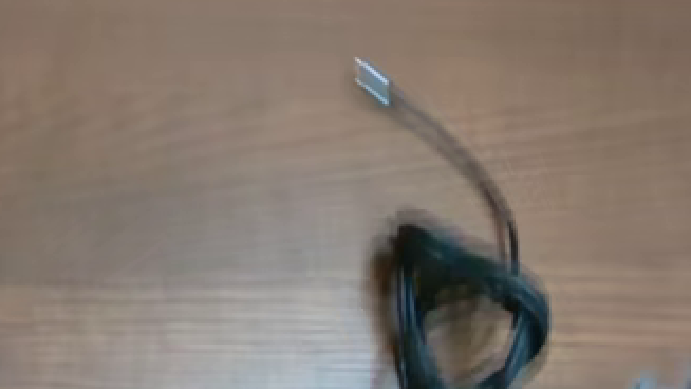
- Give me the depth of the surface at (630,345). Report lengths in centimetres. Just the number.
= 41.2
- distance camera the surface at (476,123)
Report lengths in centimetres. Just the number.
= 47.2
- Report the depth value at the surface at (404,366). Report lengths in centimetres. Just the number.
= 36.7
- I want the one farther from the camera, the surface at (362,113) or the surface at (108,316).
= surface at (362,113)
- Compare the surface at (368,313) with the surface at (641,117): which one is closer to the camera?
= surface at (368,313)
